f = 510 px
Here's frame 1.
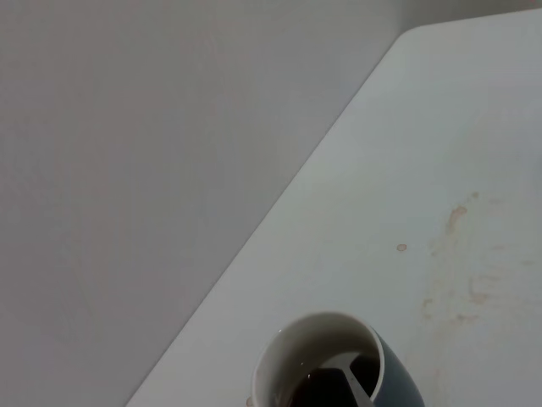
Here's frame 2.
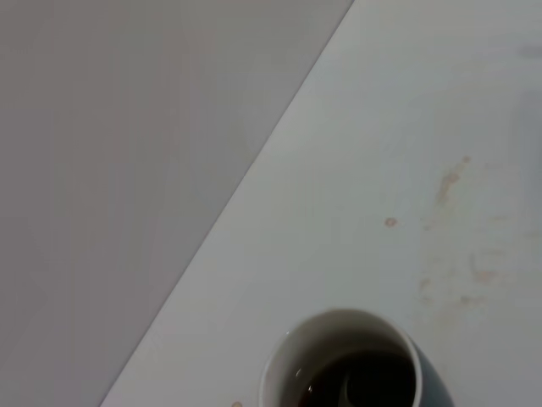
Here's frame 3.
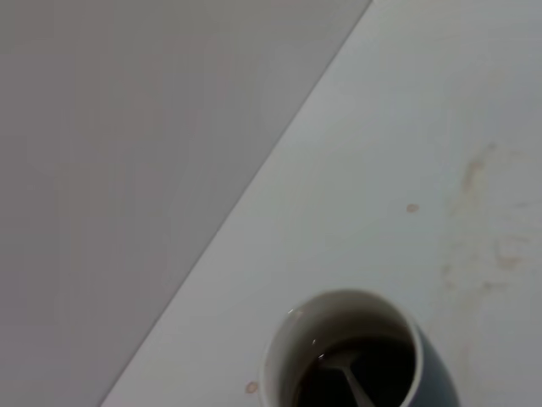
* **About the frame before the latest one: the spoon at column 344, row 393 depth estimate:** 300 millimeters
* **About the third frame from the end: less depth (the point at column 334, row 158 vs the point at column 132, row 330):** The point at column 132, row 330
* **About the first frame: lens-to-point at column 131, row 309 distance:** 454 millimeters
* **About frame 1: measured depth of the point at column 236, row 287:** 513 millimeters
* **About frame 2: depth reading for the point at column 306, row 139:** 510 millimeters
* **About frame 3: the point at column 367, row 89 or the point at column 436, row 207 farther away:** The point at column 367, row 89
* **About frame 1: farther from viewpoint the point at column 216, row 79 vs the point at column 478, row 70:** The point at column 478, row 70
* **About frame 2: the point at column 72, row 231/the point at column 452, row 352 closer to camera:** The point at column 452, row 352
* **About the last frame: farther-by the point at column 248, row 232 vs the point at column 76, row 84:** 117 millimeters
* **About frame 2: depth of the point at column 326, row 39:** 609 millimeters
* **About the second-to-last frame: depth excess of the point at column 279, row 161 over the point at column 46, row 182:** 158 millimeters
